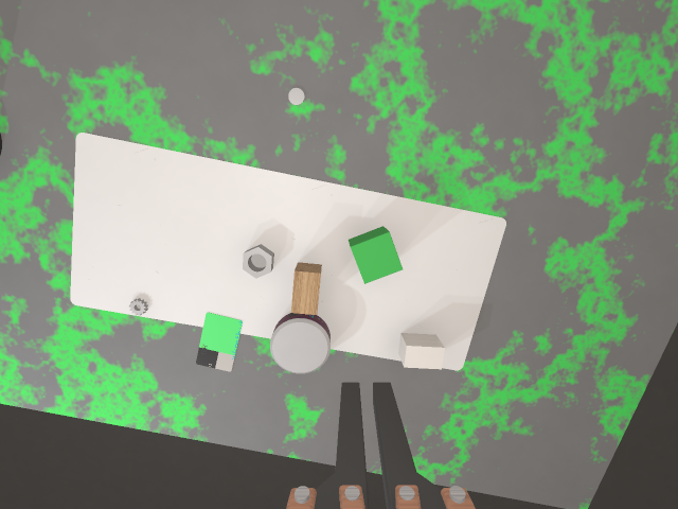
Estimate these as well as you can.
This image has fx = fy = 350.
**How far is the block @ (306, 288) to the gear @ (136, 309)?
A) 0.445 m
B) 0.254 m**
B

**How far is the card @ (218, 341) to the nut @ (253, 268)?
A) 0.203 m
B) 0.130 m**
B

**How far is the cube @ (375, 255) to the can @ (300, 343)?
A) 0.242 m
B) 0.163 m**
B

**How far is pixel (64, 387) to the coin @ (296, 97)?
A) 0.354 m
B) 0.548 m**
B

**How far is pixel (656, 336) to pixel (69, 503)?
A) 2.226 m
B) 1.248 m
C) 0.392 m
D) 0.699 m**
A

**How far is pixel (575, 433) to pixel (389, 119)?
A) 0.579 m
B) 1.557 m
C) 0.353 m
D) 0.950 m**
A

